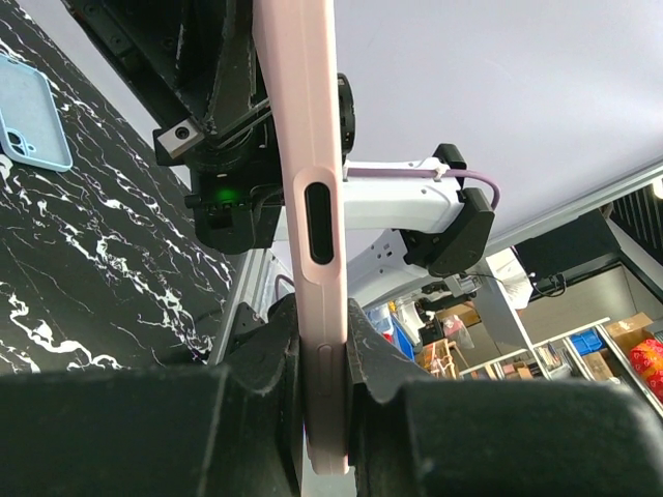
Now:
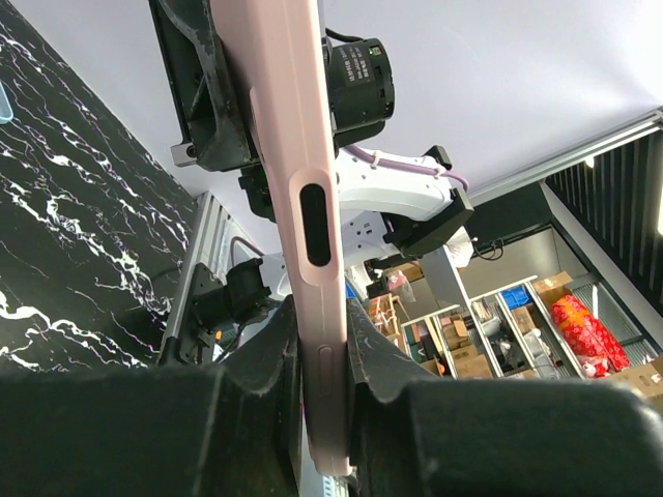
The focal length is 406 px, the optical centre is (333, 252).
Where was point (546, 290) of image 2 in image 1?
[622, 334]
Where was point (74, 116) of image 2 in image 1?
[127, 164]
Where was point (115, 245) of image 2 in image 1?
[159, 284]
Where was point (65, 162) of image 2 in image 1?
[117, 205]
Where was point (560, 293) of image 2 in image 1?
[640, 337]
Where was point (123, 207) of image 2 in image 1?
[169, 247]
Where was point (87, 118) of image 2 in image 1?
[140, 166]
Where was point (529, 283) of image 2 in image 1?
[601, 326]
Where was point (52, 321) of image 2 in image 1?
[93, 356]
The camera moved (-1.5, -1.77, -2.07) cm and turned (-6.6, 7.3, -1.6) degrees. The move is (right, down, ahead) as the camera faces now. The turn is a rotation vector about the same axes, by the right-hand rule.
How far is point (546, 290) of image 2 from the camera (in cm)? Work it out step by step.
Match in image 1: (622, 334)
Lens distortion: small
Corrected for the turn = (622, 334) rotated by (6.6, -7.3, 1.6) degrees = (545, 288)
Shift in y = 288 - 290 = -2 px, too small to triangulate
Depth by eye ~ 402.1 cm
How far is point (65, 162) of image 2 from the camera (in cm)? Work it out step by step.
Match in image 1: (117, 205)
Lens distortion: small
Corrected for the turn = (117, 205) rotated by (6.6, -7.3, 1.6) degrees = (42, 143)
Shift in x = 42 - 65 = -23 px
Pixels from centre = 42 - 333 = -291 px
Depth = (focal length * move right - pixels from centre * move ahead) / shift = (406 * (-1.5) - (-291) * (-2.07)) / (-23) = (-609 - 602.37) / (-23) = -1211.37 / (-23) = 52.7 cm
